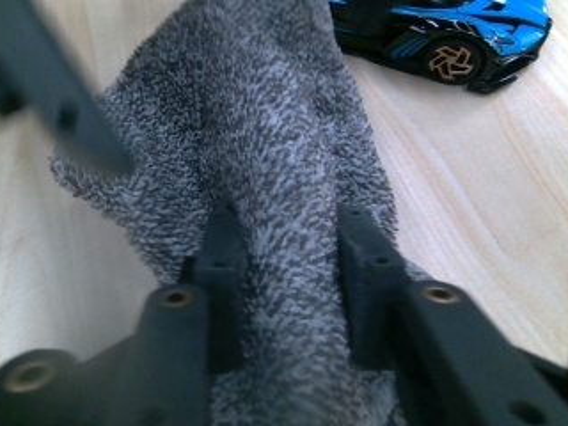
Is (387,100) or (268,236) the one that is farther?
(387,100)

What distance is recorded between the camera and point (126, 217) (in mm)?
92

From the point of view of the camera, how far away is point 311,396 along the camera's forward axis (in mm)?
70

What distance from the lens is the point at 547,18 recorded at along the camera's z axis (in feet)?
0.548

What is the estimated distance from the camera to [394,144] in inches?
6.22

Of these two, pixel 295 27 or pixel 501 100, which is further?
pixel 501 100

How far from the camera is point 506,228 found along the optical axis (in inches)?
5.60

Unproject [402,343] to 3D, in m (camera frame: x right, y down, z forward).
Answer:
(0.020, 0.022, 0.068)

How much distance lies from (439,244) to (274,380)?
8.9cm

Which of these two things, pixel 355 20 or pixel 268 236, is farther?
pixel 355 20

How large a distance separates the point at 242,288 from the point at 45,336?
88 mm

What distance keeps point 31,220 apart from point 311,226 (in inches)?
4.64

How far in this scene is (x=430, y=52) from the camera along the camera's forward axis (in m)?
0.163

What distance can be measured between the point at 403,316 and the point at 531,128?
134 millimetres

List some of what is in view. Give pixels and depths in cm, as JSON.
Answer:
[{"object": "blue toy car", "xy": [444, 36], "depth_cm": 15.6}, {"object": "grey towel", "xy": [274, 169], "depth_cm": 8.1}]

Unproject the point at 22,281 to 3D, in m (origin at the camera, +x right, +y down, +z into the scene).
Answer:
(-0.092, 0.024, 0.128)

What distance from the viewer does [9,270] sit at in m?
0.129

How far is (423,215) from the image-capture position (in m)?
0.144
